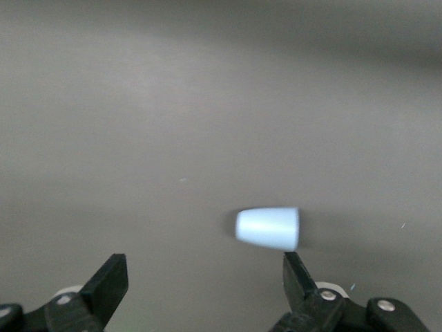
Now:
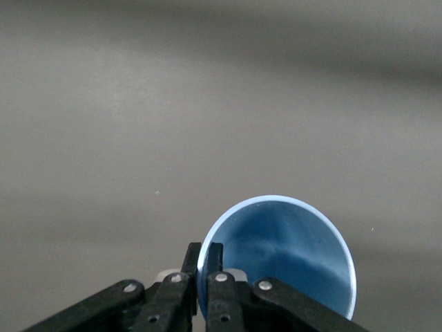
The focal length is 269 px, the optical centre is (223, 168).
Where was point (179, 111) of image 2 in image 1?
[207, 99]
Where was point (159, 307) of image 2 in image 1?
on the gripper
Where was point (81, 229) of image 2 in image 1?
[108, 213]
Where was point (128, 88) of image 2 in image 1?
[157, 75]
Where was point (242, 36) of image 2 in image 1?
[273, 22]
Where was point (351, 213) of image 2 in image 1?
[381, 208]
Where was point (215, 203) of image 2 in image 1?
[241, 192]
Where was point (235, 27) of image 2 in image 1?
[266, 12]
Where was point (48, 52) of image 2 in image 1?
[81, 38]
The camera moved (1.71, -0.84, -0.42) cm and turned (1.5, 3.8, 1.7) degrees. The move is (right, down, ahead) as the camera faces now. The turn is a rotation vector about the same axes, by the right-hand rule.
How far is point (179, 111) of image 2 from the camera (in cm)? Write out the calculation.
Match in image 1: (207, 99)
Lens distortion: small
With the camera's turn undone = (207, 99) rotated by (-1.5, -3.8, -1.7) degrees = (187, 107)
Disparity in x = 187 - 179 = 8 px, too small to triangulate
Depth by eye ≈ 52.9 cm
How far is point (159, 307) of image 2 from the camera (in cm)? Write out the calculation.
Match in image 1: it moves with the camera, so can't triangulate
Depth by eye ≈ 9.3 cm
